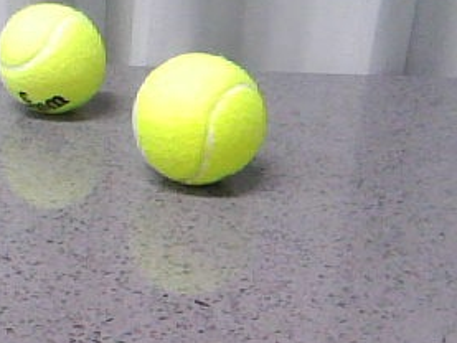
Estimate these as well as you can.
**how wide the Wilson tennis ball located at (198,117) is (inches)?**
2.6 inches.

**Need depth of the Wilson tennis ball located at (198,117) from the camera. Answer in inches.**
15.2 inches.

